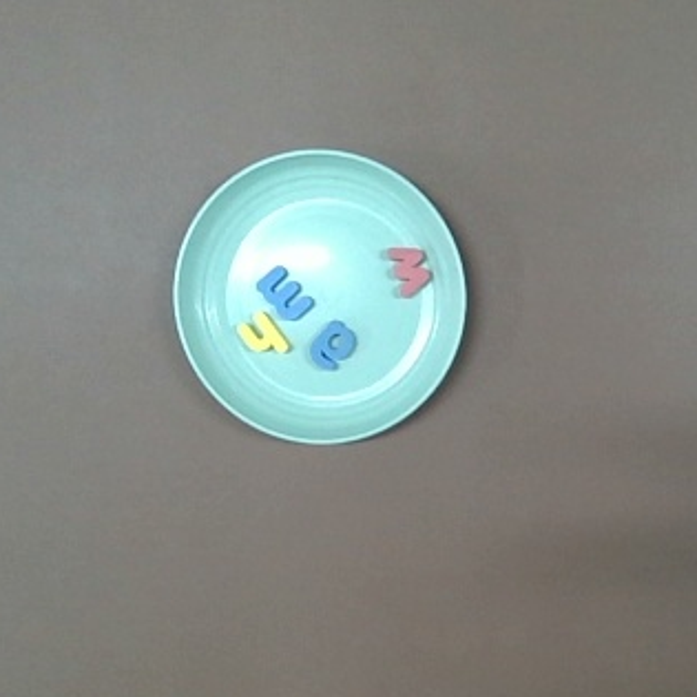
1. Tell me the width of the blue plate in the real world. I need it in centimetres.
19.9 cm
